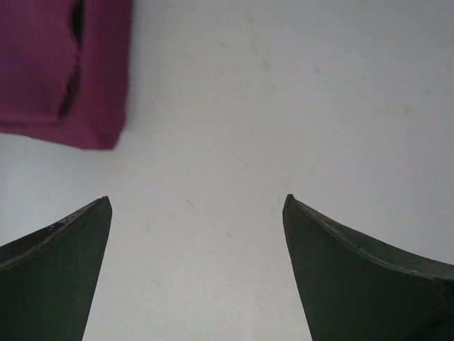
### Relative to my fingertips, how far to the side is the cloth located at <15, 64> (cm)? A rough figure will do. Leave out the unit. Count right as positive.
-22

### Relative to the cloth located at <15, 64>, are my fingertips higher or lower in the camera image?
lower

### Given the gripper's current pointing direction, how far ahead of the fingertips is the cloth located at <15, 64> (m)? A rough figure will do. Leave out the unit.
0.25

